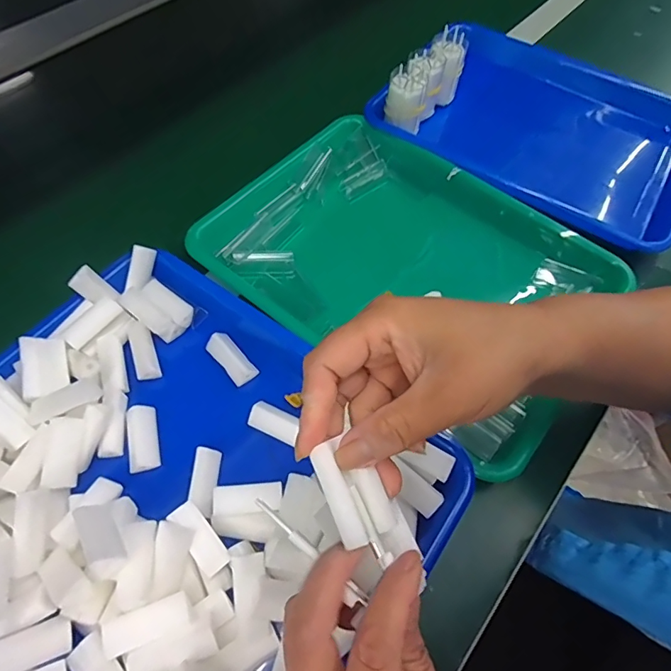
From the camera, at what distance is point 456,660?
294 mm

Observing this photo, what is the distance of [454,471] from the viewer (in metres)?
0.32

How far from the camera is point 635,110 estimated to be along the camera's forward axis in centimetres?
55.6

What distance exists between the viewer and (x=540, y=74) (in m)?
0.59

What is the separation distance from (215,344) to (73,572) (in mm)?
176

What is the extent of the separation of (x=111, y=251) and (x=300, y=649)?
217.5 cm

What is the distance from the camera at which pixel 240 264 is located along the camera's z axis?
41.2 cm

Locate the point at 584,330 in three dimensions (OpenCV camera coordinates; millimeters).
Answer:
(118, -2, 223)

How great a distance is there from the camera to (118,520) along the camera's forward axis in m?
0.28

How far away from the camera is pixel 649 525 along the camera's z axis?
29.7cm

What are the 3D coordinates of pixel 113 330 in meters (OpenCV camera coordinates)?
(-0.175, -0.004, 0.370)

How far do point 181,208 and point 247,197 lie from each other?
1.85 metres

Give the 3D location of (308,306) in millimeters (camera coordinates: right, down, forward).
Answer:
(-23, -25, 398)

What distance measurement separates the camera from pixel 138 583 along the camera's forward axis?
0.859ft

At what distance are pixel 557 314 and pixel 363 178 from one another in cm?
30.2

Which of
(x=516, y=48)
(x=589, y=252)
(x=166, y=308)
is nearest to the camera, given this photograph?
(x=166, y=308)

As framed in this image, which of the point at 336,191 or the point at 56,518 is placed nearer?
the point at 56,518

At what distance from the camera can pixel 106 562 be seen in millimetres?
252

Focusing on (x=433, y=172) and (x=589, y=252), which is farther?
(x=433, y=172)

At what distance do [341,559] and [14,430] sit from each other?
24.6 centimetres

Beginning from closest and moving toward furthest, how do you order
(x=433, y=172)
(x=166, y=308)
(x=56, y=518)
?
(x=56, y=518) → (x=166, y=308) → (x=433, y=172)

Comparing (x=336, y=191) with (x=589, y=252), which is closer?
(x=589, y=252)

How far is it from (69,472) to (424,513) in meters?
0.24
